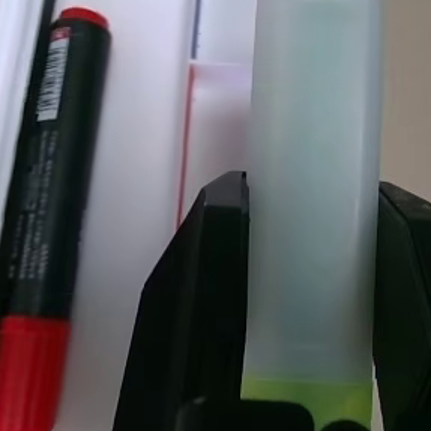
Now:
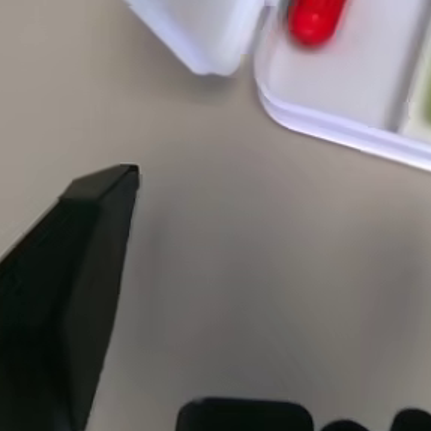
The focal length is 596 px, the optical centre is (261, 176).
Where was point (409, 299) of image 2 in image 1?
out of view
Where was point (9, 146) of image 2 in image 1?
out of view
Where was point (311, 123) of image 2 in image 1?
out of view
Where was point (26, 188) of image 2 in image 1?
out of view
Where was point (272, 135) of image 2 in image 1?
out of view
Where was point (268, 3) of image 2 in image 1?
out of view
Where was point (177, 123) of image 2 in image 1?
out of view
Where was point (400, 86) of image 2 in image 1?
out of view
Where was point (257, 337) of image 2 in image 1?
out of view
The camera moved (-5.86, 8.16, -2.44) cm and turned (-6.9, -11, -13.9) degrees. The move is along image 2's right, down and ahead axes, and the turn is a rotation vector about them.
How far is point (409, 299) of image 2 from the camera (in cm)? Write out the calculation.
In image 1: out of view, so can't triangulate
Depth ≈ 17.1 cm
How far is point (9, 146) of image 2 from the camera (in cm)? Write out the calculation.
In image 1: out of view, so can't triangulate
Depth ≈ 19.3 cm
